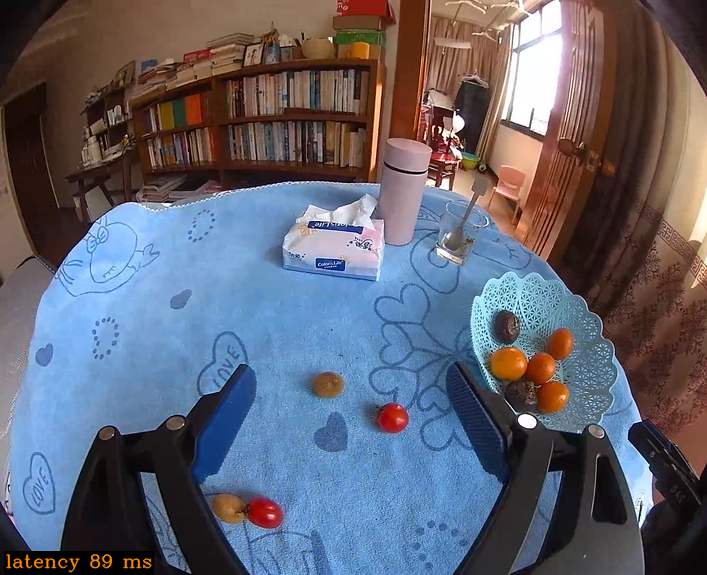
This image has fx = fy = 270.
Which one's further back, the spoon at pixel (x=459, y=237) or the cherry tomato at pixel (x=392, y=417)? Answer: The spoon is the more distant one.
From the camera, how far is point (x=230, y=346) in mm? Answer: Looks like 269 mm.
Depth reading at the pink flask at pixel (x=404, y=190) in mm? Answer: 357 mm or so.
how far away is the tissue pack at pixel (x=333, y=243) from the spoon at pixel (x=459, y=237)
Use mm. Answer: Roughly 189 mm.
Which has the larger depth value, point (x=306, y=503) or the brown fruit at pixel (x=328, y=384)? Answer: Farther: the brown fruit at pixel (x=328, y=384)
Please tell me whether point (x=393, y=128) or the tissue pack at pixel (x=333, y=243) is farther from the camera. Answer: point (x=393, y=128)
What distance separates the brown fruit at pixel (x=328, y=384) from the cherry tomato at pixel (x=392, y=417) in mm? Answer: Roughly 64 mm in a straight line.
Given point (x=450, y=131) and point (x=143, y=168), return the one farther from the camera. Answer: Farther: point (x=450, y=131)
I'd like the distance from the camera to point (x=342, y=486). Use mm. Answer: 183 mm from the camera.
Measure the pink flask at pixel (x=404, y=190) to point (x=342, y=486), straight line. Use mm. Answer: Somewhere around 357 mm.
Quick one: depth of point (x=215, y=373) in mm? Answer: Approximately 244 mm.
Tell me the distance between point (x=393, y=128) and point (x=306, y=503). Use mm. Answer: Close to 1412 mm.
